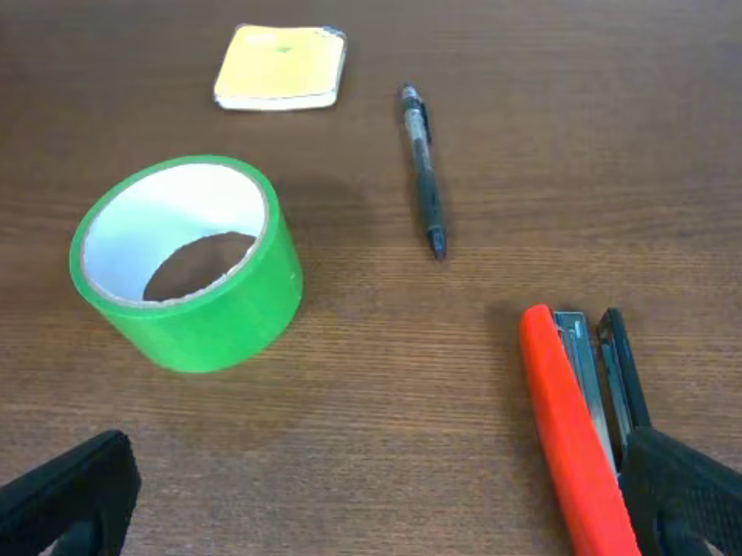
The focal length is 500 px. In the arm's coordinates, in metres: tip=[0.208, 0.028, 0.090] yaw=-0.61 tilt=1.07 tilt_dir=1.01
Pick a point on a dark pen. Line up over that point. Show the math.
Dark pen: pixel (413, 108)
Spot straight below the gripper: (407, 540)
Error right in the image ≈ 0.009 m
Error up in the image ≈ 0.240 m
Image right, in the arm's axes = (cos(yaw), sin(yaw)) = (cos(-0.61), sin(-0.61)) = (0.820, -0.573)
Image up, in the arm's axes = (-sin(yaw), cos(yaw)) = (0.573, 0.820)
Move = error right × image right + error up × image up = 0.009 × (0.820, -0.573) + 0.240 × (0.573, 0.820) = (0.145, 0.192) m
Goal = tip + move = (0.208, 0.028) + (0.145, 0.192) = (0.353, 0.220) m
Length of the move = √(0.145² + 0.192²) = 0.241 m
Lined up before the move (within 0.02 m)? 0.241 ≥ 0.02, so no
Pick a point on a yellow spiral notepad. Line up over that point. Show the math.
Yellow spiral notepad: pixel (283, 62)
Spot straight below the gripper: (407, 540)
Error right in the image ≈ -0.080 m
Error up in the image ≈ 0.296 m
Image right, in the arm's axes = (cos(yaw), sin(yaw)) = (cos(-0.61), sin(-0.61)) = (0.820, -0.573)
Image up, in the arm's axes = (-sin(yaw), cos(yaw)) = (0.573, 0.820)
Move = error right × image right + error up × image up = -0.080 × (0.820, -0.573) + 0.296 × (0.573, 0.820) = (0.104, 0.289) m
Goal = tip + move = (0.208, 0.028) + (0.104, 0.289) = (0.312, 0.317) m
Length of the move = √(0.104² + 0.289²) = 0.307 m
Lined up before the move (within 0.02 m)? 0.307 ≥ 0.02, so no
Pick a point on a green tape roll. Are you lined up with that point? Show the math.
Green tape roll: pixel (197, 198)
Spot straight below the gripper: (407, 540)
Error right in the image ≈ -0.099 m
Error up in the image ≈ 0.147 m
Image right, in the arm's axes = (cos(yaw), sin(yaw)) = (cos(-0.61), sin(-0.61)) = (0.820, -0.573)
Image up, in the arm's axes = (-sin(yaw), cos(yaw)) = (0.573, 0.820)
Move = error right × image right + error up × image up = -0.099 × (0.820, -0.573) + 0.147 × (0.573, 0.820) = (0.003, 0.177) m
Goal = tip + move = (0.208, 0.028) + (0.003, 0.177) = (0.211, 0.205) m
Length of the move = √(0.003² + 0.177²) = 0.177 m
Lined up (within 0.02 m)? 0.177 ≥ 0.02, so no
